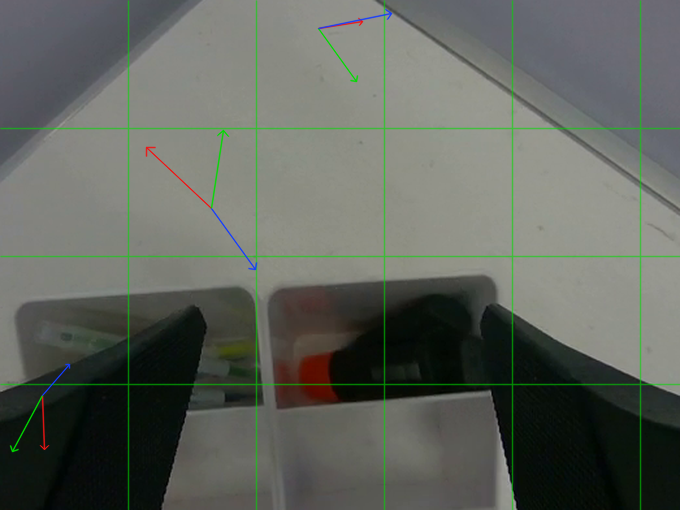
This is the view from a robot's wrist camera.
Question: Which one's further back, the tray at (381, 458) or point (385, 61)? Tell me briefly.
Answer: Point (385, 61) is more distant.

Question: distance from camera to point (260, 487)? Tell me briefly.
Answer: About 30.2 cm from the camera.

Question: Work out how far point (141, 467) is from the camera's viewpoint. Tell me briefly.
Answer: 11.1 cm.

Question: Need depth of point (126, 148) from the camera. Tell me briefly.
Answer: I'd estimate 36.7 cm.

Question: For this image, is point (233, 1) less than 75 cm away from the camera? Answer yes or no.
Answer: yes

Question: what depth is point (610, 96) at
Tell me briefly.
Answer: The depth is 36.5 cm.

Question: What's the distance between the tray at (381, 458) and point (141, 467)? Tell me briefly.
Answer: About 22.1 cm.

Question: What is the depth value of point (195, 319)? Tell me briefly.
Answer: About 15.4 cm from the camera.

